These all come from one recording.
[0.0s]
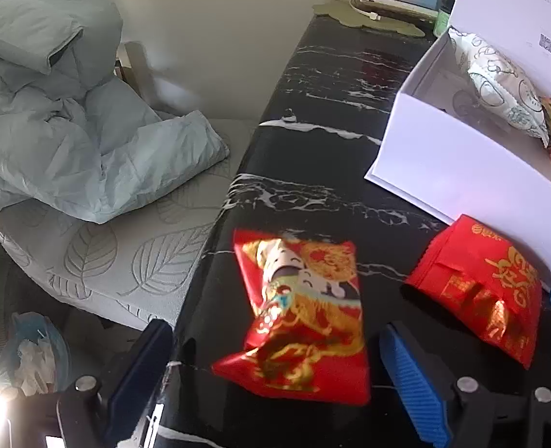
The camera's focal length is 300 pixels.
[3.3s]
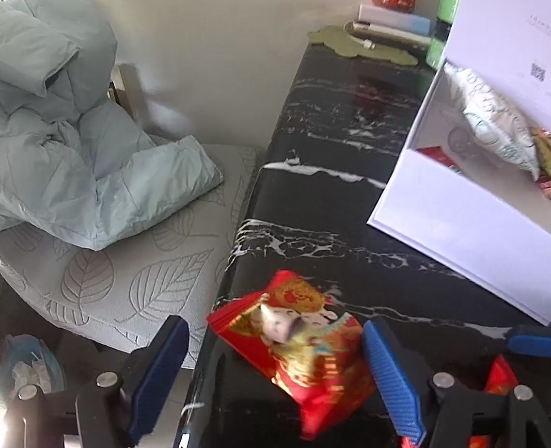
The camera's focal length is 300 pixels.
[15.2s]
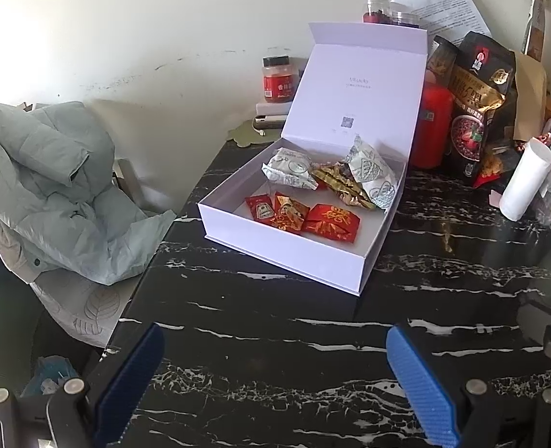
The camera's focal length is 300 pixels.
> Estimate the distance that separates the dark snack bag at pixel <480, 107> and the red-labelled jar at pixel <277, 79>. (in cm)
about 42.8 centimetres
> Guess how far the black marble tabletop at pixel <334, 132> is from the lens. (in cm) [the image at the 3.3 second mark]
about 23.4 centimetres
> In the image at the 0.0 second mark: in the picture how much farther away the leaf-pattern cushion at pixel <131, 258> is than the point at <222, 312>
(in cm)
about 32.6 centimetres
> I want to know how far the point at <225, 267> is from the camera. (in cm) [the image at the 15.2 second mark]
about 36.8 centimetres
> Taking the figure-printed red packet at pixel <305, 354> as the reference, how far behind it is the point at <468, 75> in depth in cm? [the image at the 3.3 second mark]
about 9.5 centimetres
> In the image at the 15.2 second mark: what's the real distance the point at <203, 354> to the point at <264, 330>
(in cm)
about 6.9 centimetres
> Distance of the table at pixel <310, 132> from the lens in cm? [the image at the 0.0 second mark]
about 18.9 centimetres
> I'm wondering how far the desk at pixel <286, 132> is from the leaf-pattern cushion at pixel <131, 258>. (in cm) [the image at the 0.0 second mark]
about 37.6 centimetres
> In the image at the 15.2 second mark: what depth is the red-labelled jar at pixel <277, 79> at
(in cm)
about 61.6 centimetres
